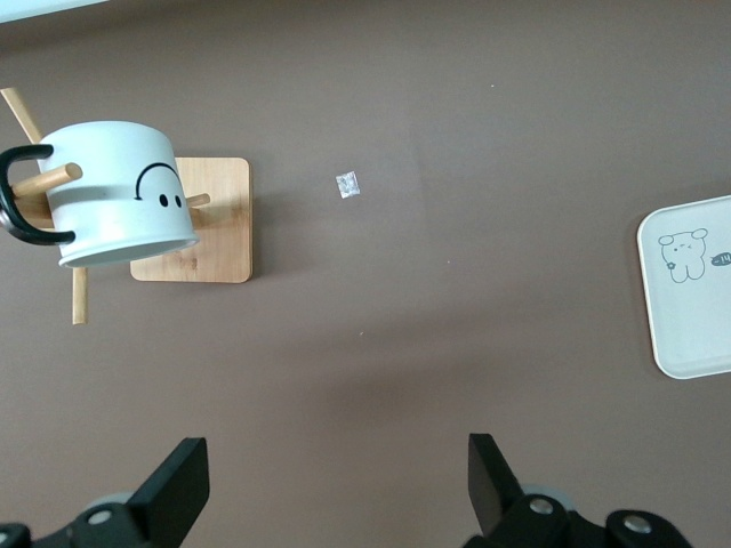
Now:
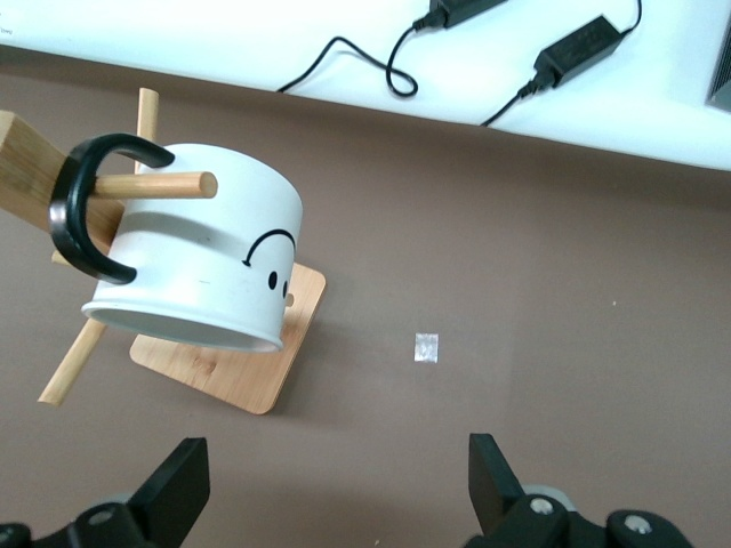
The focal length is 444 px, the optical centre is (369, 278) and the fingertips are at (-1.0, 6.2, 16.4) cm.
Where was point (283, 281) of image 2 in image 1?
[173, 196]
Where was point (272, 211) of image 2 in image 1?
[139, 155]
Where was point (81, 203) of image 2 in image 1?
[12, 206]
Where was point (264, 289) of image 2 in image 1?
[160, 209]
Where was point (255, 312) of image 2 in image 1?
[162, 225]
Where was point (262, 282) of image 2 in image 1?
[156, 205]
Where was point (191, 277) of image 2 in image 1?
[108, 222]
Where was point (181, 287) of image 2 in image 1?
[106, 229]
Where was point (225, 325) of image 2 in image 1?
[150, 241]
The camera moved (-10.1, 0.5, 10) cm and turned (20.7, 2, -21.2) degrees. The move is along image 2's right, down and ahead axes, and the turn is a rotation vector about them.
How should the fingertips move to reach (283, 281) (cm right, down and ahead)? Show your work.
Match in image 1: (173, 196)
Lens distortion: small
Corrected for the turn = (173, 196) rotated by (-20.7, -2, 21.2) degrees = (174, 287)
Parallax in x = 174 - 283 = -109 px
Pixels from centre = 174 - 369 = -195 px
Depth = (focal length * move right - pixels from centre * move ahead) / parallax = (444 * (-10.1) - (-195) * 10) / (-109) = (-4484.4 - (-1950)) / (-109) = -2534.4 / (-109) = 23.3 cm
Right of the camera = (x - centre x) * depth / focal length = (283 - 369) * 23.3 / 444 = -4.5 cm
Down from the camera = (y - centre y) * depth / focal length = (281 - 278) * 23.3 / 444 = 0.2 cm
From the fingertips = (right, down, depth) - fingertips = (-4.5, 0.2, 23.3) - (-1.0, 6.2, 16.4) = (-3.5, -6.0, 6.9) cm
Between the fingers? no
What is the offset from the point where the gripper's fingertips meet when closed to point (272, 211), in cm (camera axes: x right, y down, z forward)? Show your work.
Match in image 1: (139, 155)
Lens distortion: small
Corrected for the turn = (139, 155) rotated by (-20.7, -2, 21.2) degrees = (164, 241)
Parallax in x = 164 - 272 = -108 px
Pixels from centre = 164 - 369 = -205 px
Depth = (focal length * move right - pixels from centre * move ahead) / parallax = (444 * (-10.1) - (-205) * 10) / (-108) = (-4484.4 - (-2050)) / (-108) = -2434.4 / (-108) = 22.5 cm
Right of the camera = (x - centre x) * depth / focal length = (272 - 369) * 22.5 / 444 = -4.9 cm
Down from the camera = (y - centre y) * depth / focal length = (211 - 278) * 22.5 / 444 = -3.4 cm
From the fingertips = (right, down, depth) - fingertips = (-4.9, -3.4, 22.5) - (-1.0, 6.2, 16.4) = (-3.9, -9.6, 6.1) cm
Between the fingers? no
